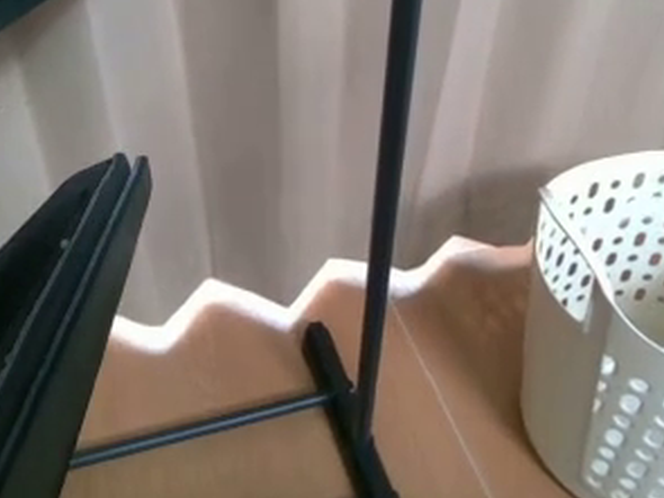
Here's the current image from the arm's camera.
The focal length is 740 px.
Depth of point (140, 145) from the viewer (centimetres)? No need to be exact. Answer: 83
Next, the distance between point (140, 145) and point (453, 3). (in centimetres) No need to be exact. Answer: 40
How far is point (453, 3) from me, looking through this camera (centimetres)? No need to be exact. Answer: 85
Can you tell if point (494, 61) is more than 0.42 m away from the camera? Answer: yes
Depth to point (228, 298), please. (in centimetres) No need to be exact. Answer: 111
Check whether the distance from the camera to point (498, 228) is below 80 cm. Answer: no
